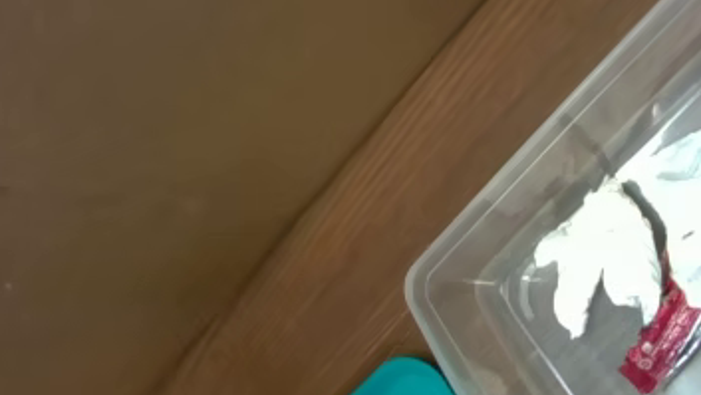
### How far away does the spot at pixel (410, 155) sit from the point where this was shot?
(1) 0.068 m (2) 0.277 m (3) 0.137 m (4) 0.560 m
(4)

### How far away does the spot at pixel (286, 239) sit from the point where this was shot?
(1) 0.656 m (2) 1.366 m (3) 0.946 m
(1)

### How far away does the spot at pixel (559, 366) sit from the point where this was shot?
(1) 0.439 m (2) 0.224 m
(1)

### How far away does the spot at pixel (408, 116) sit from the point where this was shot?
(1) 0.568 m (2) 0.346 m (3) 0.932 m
(1)

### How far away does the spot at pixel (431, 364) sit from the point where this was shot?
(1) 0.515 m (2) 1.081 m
(1)

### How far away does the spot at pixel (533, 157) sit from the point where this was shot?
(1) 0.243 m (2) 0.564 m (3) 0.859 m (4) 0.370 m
(4)

